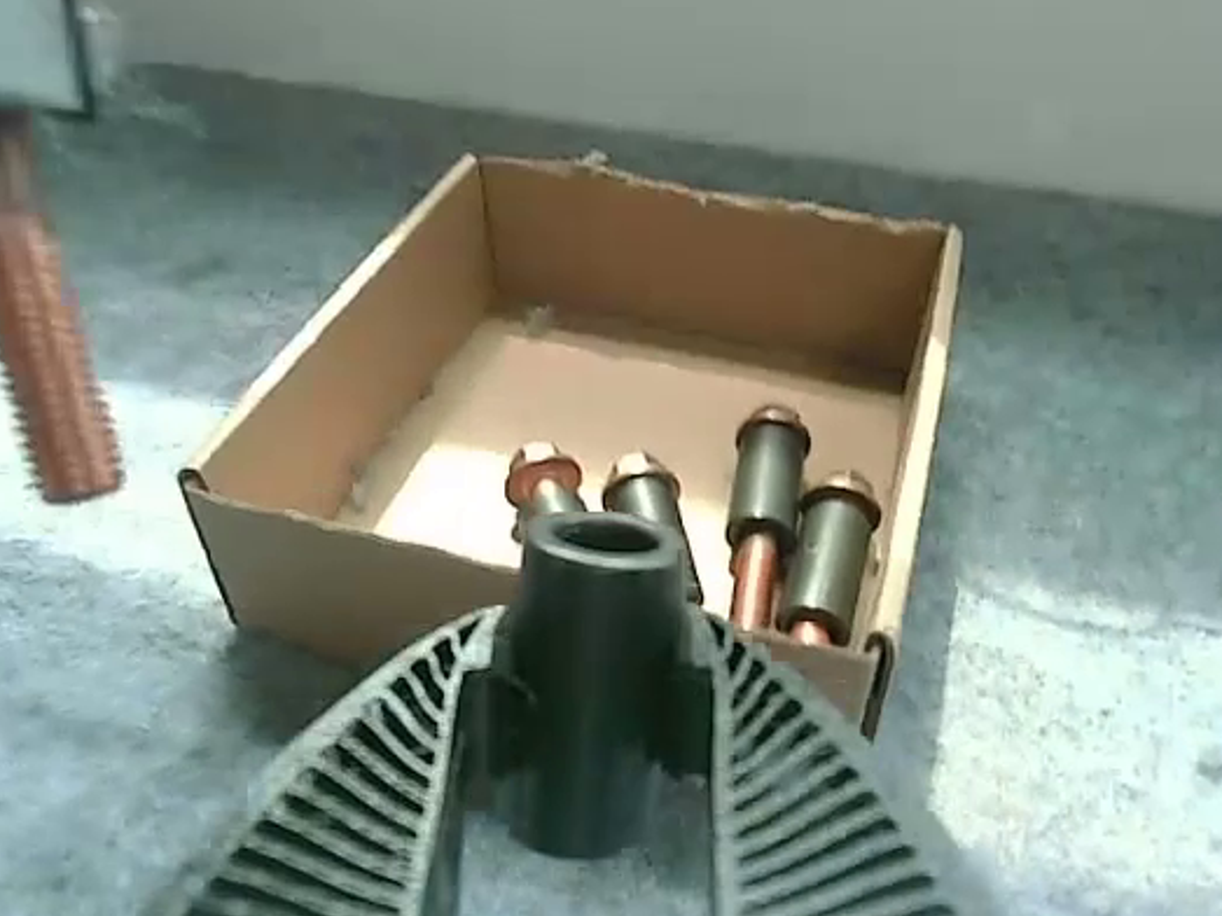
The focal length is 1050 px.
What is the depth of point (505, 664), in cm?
11.6
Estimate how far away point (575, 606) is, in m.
0.11
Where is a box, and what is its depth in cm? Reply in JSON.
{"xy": [592, 309], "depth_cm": 35.6}
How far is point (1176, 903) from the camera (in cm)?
20.8
